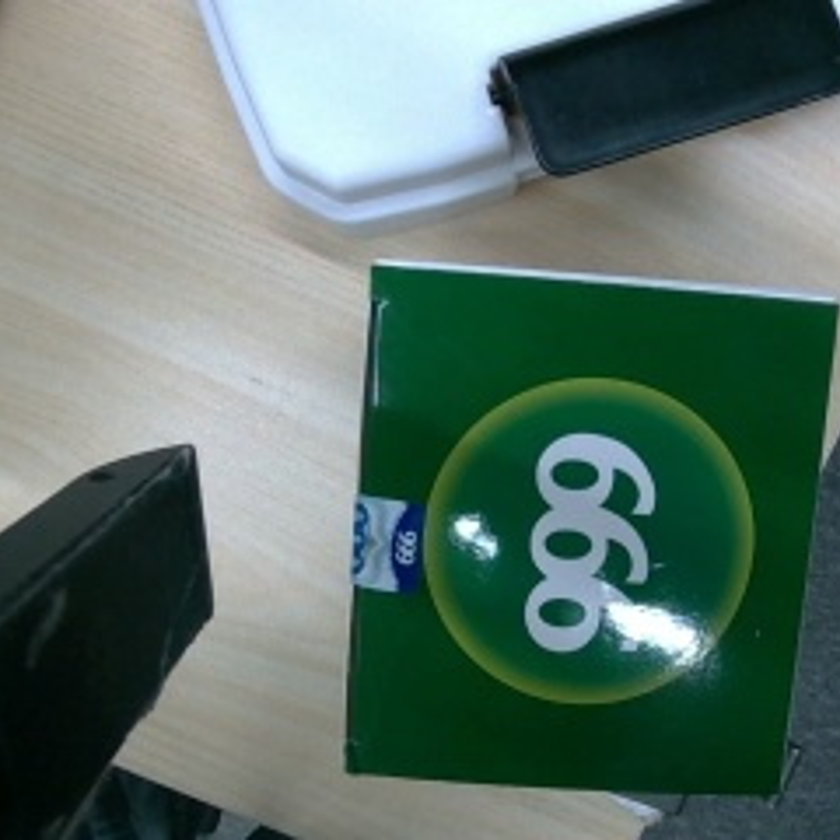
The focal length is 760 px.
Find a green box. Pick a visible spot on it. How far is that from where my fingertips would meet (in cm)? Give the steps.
Where the fingertips would meet: at (566, 463), depth ≈ 11.2 cm
Green box: at (596, 407), depth ≈ 12.1 cm
Ahead = object depth - fingertip depth = 12.1 - 11.2 = 0.9 cm
Right of the fingertips ≈ 0.5 cm
Down from the fingertips ≈ -0.8 cm
Total distance = √(ahead² + right² + down²) = √(0.9² + 0.5² + (-0.8)²) = 1.3 cm
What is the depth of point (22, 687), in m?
0.059
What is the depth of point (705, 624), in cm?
12.5
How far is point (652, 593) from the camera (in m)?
0.124
